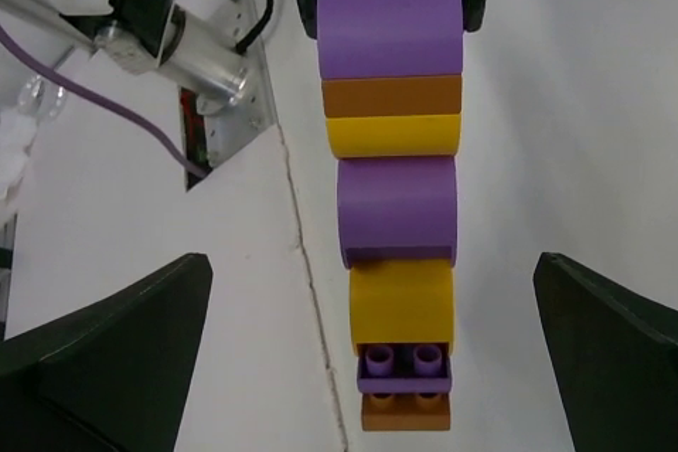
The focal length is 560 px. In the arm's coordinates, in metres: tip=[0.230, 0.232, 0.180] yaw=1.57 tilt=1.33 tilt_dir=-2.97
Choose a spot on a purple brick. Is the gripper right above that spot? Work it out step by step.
Purple brick: at (397, 204)
Going straight down, the gripper lands at: (396, 280)
Error right in the image ≈ 0.013 m
Error up in the image ≈ 0.013 m
Image right, in the arm's axes = (cos(yaw), sin(yaw)) = (cos(1.57), sin(1.57)) = (0.001, 1.000)
Image up, in the arm's axes = (-sin(yaw), cos(yaw)) = (-1.000, 0.001)
Move = error right × image right + error up × image up = 0.013 × (0.001, 1.000) + 0.013 × (-1.000, 0.001) = (-0.013, 0.013) m
Goal = tip + move = (0.230, 0.232) + (-0.013, 0.013) = (0.217, 0.245) m
Length of the move = √((-0.013)² + 0.013²) = 0.018 m
Lined up (within 0.02 m)? 0.018 < 0.02, so yes
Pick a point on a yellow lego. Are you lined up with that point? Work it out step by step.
Yellow lego: at (401, 299)
Going straight down, the gripper lands at: (396, 280)
Error right in the image ≈ -0.002 m
Error up in the image ≈ -0.005 m
Image right, in the arm's axes = (cos(yaw), sin(yaw)) = (cos(1.57), sin(1.57)) = (0.001, 1.000)
Image up, in the arm's axes = (-sin(yaw), cos(yaw)) = (-1.000, 0.001)
Move = error right × image right + error up × image up = -0.002 × (0.001, 1.000) + (-0.005) × (-1.000, 0.001) = (0.005, -0.002) m
Goal = tip + move = (0.230, 0.232) + (0.005, -0.002) = (0.235, 0.230) m
Length of the move = √(0.005² + (-0.002)²) = 0.005 m
Lined up (within 0.02 m)? 0.005 < 0.02, so yes
